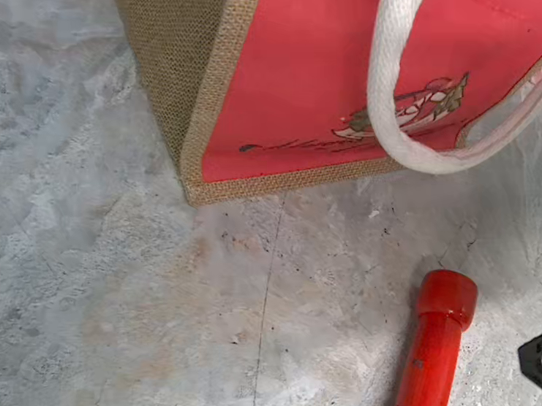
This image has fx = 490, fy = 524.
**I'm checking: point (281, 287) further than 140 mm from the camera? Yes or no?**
yes

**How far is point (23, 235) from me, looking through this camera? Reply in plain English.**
Relative to the camera, point (23, 235) sits at a depth of 338 mm.

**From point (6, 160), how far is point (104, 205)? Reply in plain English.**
The vector from point (6, 160) to point (104, 205) has a length of 55 mm.

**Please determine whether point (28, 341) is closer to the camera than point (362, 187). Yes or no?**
yes

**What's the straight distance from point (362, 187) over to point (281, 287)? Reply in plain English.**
The straight-line distance between point (362, 187) and point (281, 287) is 108 mm.

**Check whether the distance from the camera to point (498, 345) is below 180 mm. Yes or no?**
no

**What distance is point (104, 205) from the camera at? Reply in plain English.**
The z-distance from the camera to point (104, 205) is 356 mm.

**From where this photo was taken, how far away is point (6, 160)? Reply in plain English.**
In camera coordinates, point (6, 160) has a depth of 356 mm.

